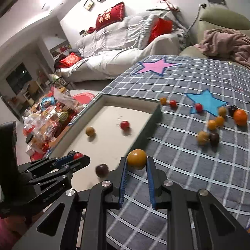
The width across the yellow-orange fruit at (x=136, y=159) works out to 2 centimetres.
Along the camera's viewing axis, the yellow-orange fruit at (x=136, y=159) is 11 centimetres out.
